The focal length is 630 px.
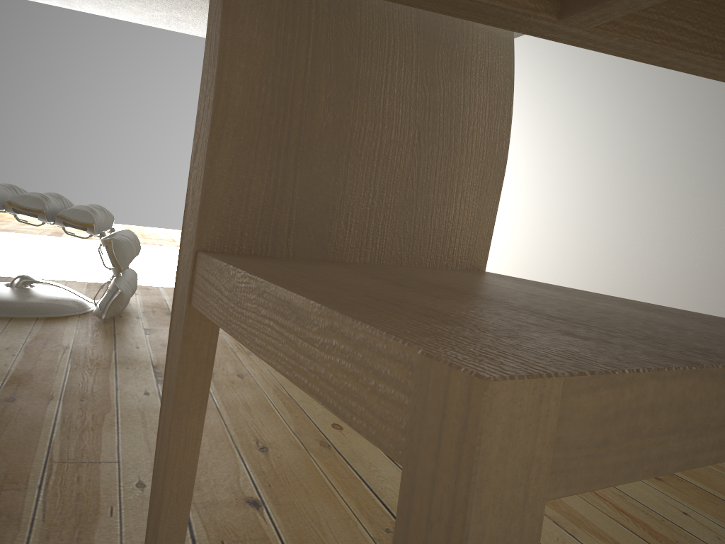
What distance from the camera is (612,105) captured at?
16.6 feet

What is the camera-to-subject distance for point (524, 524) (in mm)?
230

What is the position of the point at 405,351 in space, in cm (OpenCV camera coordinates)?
(2, 4, 26)

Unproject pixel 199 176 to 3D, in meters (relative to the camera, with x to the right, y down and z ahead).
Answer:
(-0.14, -0.07, 0.55)

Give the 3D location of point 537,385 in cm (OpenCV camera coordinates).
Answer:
(6, 5, 22)

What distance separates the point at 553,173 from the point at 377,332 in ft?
18.7

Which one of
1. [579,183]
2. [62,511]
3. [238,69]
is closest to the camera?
[238,69]

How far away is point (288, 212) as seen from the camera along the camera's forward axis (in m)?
0.59

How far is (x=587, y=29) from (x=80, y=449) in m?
1.11

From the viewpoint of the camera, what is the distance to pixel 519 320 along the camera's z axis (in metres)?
0.36

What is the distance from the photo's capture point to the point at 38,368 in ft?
5.23

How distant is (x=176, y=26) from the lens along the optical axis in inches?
297

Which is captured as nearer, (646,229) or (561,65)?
(646,229)

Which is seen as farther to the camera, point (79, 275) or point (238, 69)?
point (79, 275)

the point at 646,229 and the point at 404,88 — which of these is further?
the point at 646,229

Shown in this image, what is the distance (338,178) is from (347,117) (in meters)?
0.06

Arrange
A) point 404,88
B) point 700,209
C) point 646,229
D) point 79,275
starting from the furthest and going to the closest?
point 646,229 > point 700,209 > point 79,275 > point 404,88

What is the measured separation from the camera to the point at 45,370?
1.59 m

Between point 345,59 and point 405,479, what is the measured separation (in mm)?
453

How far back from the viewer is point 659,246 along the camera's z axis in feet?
14.8

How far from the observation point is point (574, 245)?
5317mm

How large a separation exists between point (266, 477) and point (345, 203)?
2.26ft

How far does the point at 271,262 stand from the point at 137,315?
2035 mm
